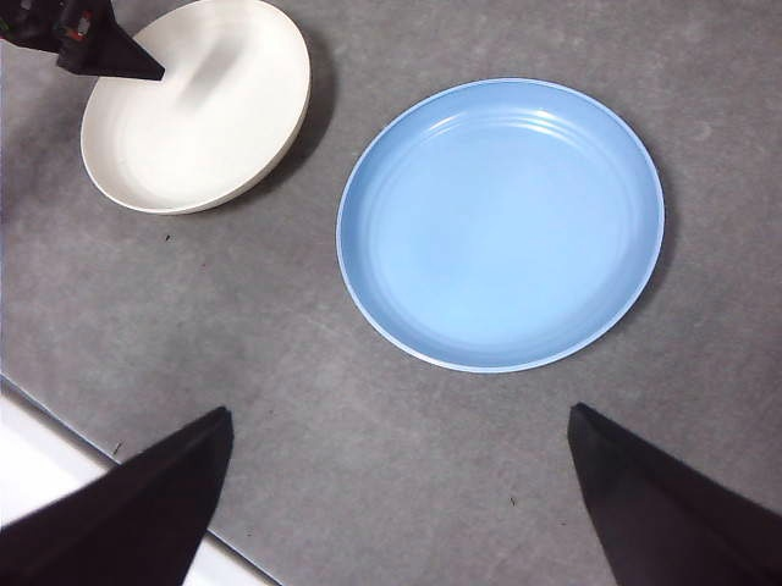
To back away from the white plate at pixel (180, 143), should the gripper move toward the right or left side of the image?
Right.
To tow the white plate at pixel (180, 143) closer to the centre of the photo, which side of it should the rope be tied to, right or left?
Right.
